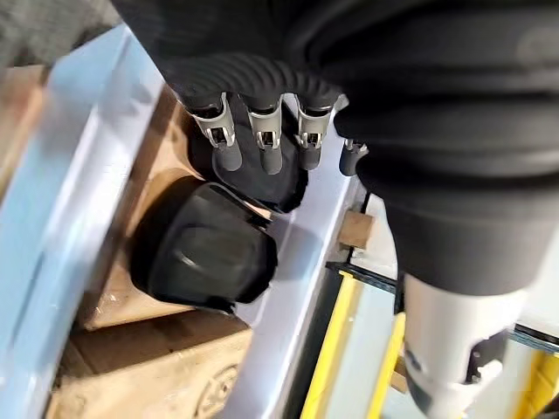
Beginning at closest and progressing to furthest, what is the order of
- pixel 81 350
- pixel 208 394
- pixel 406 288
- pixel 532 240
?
pixel 532 240
pixel 406 288
pixel 81 350
pixel 208 394

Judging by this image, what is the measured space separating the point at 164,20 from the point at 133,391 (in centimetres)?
35.1

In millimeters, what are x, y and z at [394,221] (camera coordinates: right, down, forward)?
(28, -1, 70)

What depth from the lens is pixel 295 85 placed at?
0.276 feet

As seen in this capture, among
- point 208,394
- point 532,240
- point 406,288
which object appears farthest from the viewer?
point 208,394

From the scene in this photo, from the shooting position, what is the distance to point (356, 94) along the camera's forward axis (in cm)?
6.1

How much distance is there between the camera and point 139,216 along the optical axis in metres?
0.31

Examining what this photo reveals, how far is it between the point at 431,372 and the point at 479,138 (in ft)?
0.21

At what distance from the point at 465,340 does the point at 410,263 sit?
2.3 cm

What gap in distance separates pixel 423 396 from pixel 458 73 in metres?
0.09

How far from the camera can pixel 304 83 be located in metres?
0.08

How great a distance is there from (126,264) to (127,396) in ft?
0.46

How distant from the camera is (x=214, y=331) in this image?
0.41m

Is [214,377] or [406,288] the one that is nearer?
[406,288]

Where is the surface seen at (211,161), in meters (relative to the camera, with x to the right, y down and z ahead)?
(-0.090, -0.077, 0.334)

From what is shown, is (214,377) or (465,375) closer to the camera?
(465,375)

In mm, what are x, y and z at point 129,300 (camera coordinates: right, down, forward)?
(-190, 92, 335)

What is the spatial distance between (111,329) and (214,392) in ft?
0.59

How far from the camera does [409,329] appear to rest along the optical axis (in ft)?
0.27

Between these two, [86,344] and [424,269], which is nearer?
[424,269]

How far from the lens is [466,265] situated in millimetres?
60

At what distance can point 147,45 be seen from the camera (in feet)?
0.25

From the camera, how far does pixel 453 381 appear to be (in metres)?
0.07
